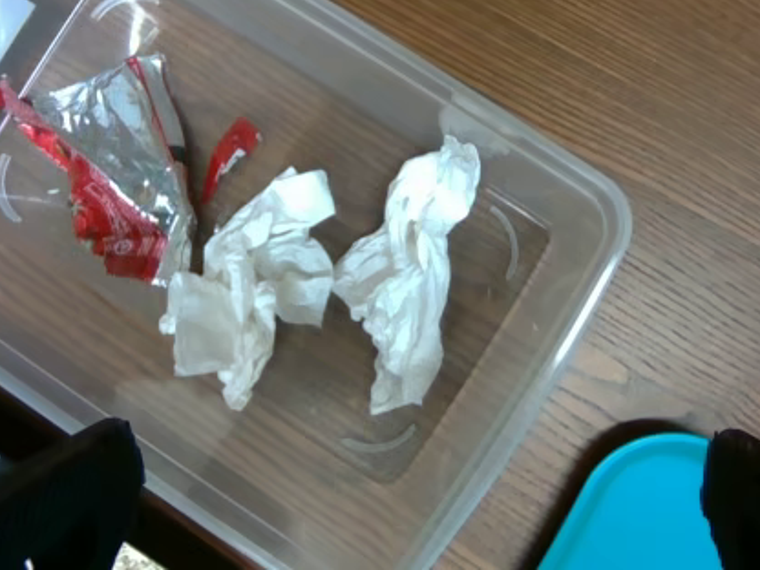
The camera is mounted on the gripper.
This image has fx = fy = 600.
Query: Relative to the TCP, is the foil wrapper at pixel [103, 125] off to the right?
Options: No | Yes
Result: No
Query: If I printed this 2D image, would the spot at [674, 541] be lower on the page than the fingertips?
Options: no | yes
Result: yes
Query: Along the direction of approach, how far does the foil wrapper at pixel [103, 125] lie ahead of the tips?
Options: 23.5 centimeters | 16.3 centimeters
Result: 23.5 centimeters
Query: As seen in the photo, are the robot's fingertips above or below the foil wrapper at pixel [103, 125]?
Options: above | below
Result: below
